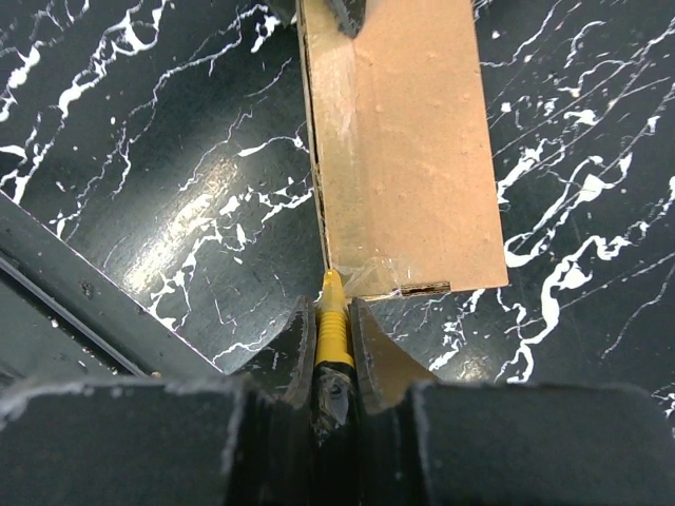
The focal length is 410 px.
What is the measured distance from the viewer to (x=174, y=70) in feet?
0.871

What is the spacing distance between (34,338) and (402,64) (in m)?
0.281

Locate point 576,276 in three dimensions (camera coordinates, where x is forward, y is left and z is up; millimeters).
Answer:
(280, -160, -13)

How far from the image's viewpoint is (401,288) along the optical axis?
0.208 meters

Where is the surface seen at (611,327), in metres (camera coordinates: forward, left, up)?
(0.281, -0.185, -0.048)

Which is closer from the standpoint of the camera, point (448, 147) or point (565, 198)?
point (448, 147)

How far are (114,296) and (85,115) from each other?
11.9 cm

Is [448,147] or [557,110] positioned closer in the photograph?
[448,147]

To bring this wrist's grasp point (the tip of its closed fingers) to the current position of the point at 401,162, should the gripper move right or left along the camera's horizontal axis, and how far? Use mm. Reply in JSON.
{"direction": "right", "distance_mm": 32}

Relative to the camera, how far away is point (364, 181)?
210 mm

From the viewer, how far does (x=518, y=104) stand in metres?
0.275

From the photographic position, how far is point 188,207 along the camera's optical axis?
0.268 m

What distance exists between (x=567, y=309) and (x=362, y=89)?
201mm

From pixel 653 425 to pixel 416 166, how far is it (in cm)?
19.1

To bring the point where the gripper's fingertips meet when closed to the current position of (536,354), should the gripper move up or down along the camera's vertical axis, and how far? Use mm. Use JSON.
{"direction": "down", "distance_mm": 47}

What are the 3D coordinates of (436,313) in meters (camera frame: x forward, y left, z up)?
(0.276, -0.063, -0.038)

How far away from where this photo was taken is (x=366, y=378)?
79 millimetres

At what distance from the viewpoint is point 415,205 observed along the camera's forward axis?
212 mm

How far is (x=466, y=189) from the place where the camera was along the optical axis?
21.2cm

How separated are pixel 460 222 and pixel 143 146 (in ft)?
0.670

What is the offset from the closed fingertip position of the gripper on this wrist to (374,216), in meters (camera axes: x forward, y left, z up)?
(0.061, -0.019, 0.040)

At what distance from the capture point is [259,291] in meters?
0.272

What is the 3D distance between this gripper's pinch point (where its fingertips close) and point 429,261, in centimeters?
7.8

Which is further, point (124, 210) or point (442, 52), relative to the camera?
point (124, 210)

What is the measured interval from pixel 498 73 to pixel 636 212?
134 mm
